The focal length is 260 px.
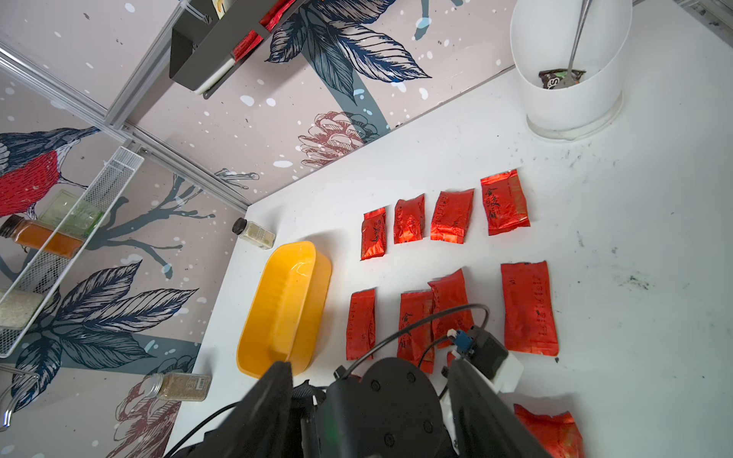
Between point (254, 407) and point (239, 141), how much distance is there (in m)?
0.83

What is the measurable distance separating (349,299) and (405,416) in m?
0.35

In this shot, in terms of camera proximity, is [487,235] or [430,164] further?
[430,164]

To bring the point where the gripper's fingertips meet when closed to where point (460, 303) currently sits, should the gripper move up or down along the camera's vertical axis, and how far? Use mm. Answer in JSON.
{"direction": "down", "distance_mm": 50}

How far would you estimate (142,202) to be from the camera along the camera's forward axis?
0.73 m

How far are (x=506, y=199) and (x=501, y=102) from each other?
8.88 inches

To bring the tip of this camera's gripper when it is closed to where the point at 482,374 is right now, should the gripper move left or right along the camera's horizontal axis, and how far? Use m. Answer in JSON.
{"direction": "right", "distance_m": 0.096}

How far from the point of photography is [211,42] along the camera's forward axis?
391 millimetres

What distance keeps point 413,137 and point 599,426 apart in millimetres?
523

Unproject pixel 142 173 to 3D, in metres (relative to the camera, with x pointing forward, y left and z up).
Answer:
(0.744, 0.652, 0.144)

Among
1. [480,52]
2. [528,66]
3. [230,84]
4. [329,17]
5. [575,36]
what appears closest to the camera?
[575,36]

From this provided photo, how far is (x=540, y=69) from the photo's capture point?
1.312ft

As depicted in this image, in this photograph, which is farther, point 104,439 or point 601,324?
point 104,439

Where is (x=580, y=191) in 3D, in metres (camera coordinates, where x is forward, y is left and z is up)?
(0.352, -0.292, 0.045)

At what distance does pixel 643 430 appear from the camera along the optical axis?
0.774ft

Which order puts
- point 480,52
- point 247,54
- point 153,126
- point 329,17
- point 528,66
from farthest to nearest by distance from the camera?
point 153,126
point 480,52
point 329,17
point 247,54
point 528,66

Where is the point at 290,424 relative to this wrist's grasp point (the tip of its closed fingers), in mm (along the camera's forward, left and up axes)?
(80, 53, -76)

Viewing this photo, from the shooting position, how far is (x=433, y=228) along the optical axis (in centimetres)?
43.1

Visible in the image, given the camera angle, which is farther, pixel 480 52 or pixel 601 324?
pixel 480 52

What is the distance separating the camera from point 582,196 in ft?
1.14

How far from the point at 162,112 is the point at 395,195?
2.248ft

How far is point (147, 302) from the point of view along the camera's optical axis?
0.69 metres

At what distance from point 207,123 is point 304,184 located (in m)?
0.31

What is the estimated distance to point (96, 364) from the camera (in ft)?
1.94

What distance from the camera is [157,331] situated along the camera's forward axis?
691mm

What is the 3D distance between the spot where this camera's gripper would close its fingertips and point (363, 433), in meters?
0.07

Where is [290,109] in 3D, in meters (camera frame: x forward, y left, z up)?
(0.685, 0.204, 0.291)
